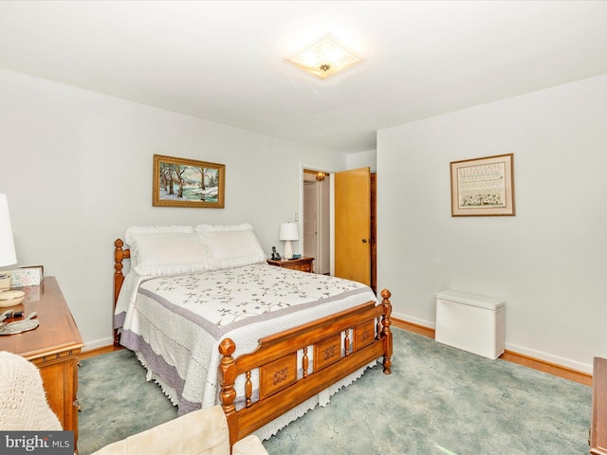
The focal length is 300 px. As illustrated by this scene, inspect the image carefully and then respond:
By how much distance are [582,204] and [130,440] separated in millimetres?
3477

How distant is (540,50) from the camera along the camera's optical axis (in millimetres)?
2131

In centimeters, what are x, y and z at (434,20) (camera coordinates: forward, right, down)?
(180, 79, -124)

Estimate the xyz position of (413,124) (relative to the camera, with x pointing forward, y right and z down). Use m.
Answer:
(3.71, 1.35, -1.27)

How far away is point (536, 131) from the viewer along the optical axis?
2.82 m

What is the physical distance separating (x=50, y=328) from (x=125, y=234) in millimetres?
1892

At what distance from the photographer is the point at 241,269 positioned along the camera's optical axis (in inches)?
128

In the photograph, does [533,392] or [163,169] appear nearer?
[533,392]

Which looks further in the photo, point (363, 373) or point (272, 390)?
point (363, 373)

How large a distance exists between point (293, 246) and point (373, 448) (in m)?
3.16

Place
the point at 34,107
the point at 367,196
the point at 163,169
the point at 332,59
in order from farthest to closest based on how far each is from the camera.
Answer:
the point at 367,196 → the point at 163,169 → the point at 34,107 → the point at 332,59

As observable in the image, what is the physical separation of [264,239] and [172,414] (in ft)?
8.39

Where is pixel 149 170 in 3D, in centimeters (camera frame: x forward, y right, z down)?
(324, -166, -62)

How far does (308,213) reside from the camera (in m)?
6.33

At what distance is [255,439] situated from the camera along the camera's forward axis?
1046mm

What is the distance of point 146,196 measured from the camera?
3.23 m

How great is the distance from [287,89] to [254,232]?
2.01 m

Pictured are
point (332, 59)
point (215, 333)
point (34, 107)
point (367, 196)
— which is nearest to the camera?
point (215, 333)

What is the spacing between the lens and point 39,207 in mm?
2627

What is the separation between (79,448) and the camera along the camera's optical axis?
169 cm

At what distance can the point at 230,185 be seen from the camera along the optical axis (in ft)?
12.8

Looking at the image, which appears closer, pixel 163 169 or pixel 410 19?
pixel 410 19

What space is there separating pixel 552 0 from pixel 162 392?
3487 millimetres
